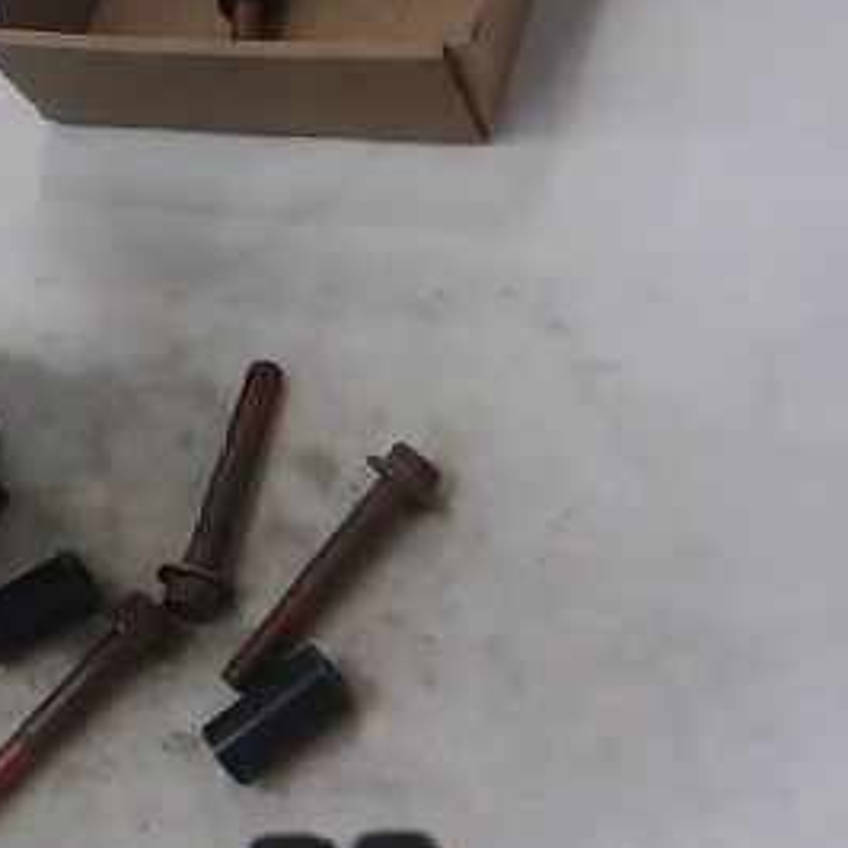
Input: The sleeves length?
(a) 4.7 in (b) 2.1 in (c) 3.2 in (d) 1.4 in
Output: d
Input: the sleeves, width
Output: 0.7 in
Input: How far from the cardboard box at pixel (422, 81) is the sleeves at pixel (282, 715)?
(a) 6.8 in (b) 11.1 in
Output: a
